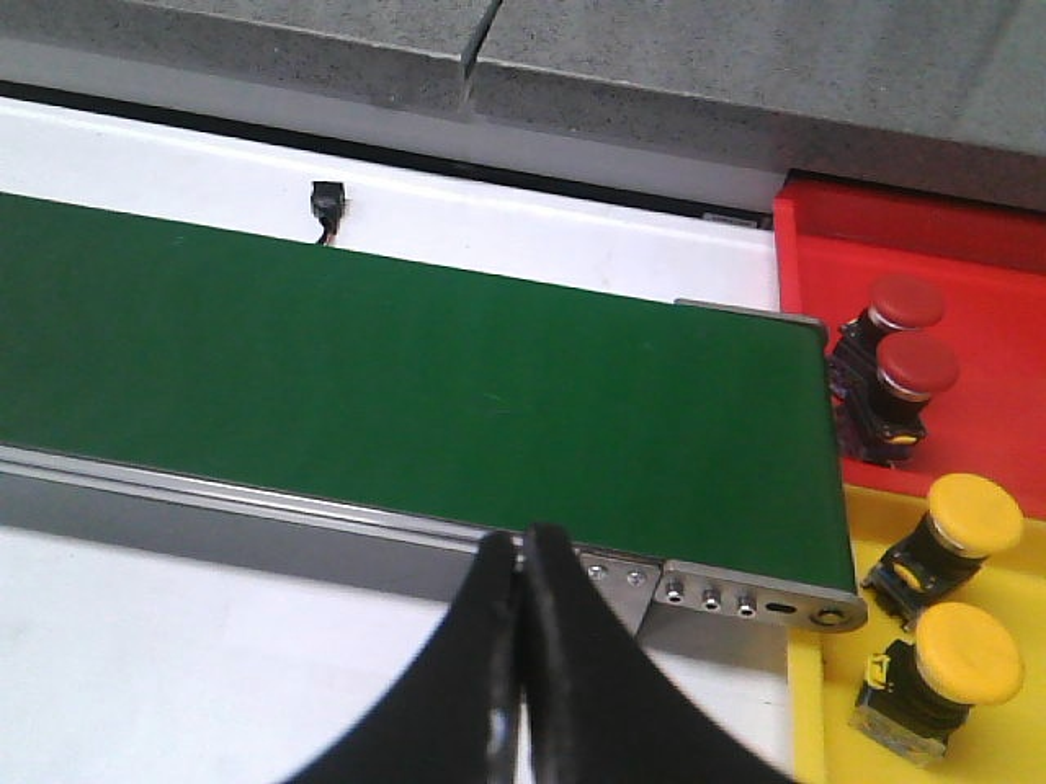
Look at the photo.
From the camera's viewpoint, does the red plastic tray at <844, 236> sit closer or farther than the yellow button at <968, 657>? Farther
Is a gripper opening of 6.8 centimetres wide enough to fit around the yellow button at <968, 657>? Yes
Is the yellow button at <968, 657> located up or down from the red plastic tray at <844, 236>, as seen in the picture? Down
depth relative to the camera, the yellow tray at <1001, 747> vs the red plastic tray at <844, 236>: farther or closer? Closer
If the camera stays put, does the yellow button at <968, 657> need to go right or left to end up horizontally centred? Left
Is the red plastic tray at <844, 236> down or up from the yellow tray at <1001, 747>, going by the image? Up
